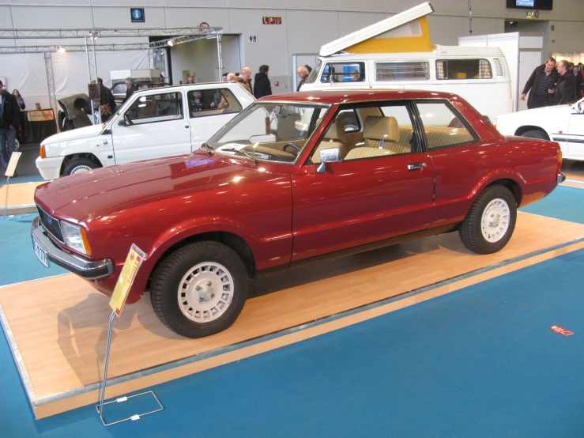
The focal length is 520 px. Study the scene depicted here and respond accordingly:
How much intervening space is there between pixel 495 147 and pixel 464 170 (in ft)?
1.68

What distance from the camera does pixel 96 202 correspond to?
3.43 m

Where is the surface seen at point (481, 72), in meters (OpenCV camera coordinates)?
(4.38, -3.39, 11.97)

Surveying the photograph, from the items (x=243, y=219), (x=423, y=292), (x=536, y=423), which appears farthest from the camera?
(x=423, y=292)

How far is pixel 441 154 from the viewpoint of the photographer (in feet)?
14.8

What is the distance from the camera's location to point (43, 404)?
2980 mm

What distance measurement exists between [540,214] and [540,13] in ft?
75.0

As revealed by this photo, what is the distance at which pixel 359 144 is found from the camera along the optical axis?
14.7 ft

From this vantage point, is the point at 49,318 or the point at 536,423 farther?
the point at 49,318

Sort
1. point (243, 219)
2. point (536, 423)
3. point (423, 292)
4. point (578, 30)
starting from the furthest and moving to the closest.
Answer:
point (578, 30)
point (423, 292)
point (243, 219)
point (536, 423)

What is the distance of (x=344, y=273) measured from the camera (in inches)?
186

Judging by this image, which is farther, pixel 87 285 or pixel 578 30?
pixel 578 30

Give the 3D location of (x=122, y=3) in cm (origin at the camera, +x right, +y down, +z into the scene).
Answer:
(-556, -708, 1703)

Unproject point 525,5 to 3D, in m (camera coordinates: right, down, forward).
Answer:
(11.07, -10.11, 24.50)

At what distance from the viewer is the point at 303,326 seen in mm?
3752

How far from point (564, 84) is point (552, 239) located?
6.84m

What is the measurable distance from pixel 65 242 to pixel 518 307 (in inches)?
136

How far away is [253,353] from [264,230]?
86 centimetres

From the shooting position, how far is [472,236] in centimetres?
490

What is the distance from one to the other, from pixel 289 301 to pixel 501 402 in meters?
1.74

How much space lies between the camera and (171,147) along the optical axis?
27.5 ft

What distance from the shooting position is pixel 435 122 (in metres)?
4.86
